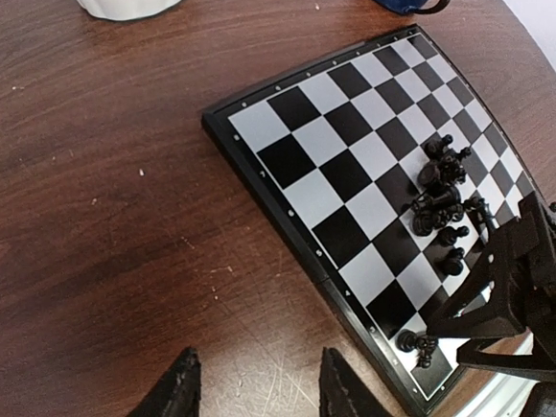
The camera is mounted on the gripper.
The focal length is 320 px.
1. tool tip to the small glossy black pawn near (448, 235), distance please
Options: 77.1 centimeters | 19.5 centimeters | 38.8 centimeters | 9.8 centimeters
19.5 centimeters
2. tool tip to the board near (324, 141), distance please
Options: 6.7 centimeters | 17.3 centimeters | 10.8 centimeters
17.3 centimeters
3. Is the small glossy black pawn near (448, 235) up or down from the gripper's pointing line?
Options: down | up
down
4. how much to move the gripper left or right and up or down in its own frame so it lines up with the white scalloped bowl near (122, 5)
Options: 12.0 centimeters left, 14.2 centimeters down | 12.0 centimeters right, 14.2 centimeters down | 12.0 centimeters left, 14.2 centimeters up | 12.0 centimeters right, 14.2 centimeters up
12.0 centimeters left, 14.2 centimeters up
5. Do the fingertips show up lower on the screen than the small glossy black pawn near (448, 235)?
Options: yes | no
yes
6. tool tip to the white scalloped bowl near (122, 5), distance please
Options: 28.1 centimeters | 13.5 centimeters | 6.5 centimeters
28.1 centimeters
